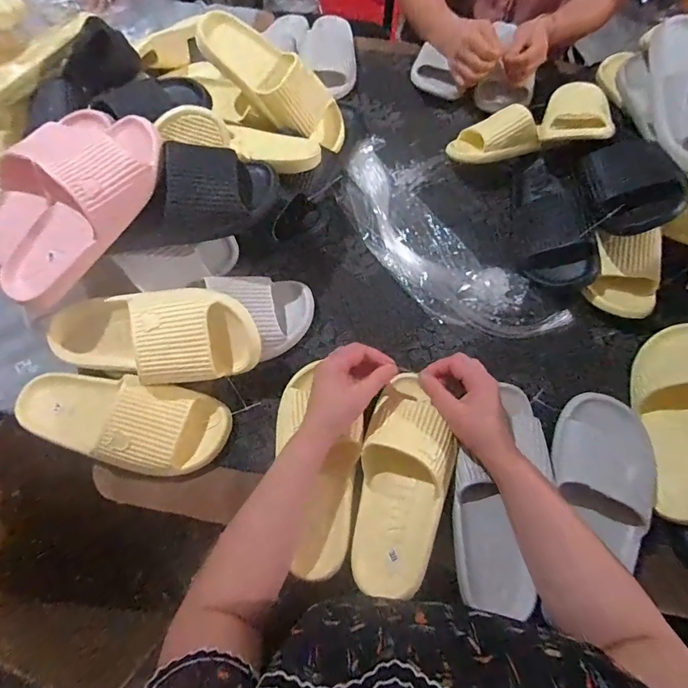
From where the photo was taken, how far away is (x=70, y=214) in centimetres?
51.9

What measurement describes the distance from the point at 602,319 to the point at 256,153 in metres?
0.558

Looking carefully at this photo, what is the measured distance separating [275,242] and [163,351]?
23.2 centimetres

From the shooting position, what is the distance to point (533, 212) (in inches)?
25.82

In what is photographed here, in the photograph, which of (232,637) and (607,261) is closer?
(232,637)

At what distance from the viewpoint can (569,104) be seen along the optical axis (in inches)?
26.25

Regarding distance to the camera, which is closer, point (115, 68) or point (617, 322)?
point (617, 322)

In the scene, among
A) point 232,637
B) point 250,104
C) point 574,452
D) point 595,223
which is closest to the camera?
point 232,637

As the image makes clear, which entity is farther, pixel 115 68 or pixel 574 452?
pixel 115 68

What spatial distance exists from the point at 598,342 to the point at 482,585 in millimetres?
375

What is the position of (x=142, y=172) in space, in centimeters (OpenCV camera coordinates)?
(-23.6, -20.2, 50.0)

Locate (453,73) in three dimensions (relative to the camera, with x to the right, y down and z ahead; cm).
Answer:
(19.5, -48.6, 76.4)

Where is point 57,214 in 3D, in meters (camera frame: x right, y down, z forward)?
(-0.346, -0.157, 0.516)

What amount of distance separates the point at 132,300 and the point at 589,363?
0.604 meters

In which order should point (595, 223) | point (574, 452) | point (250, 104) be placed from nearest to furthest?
point (574, 452)
point (595, 223)
point (250, 104)

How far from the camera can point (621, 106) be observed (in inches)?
31.18

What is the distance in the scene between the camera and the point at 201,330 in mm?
495

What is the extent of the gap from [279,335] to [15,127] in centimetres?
57.1

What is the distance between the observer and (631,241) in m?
0.599

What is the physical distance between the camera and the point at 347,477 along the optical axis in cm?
49.8

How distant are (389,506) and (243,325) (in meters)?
0.271

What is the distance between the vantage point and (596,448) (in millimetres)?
496

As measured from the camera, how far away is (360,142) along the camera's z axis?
2.400ft
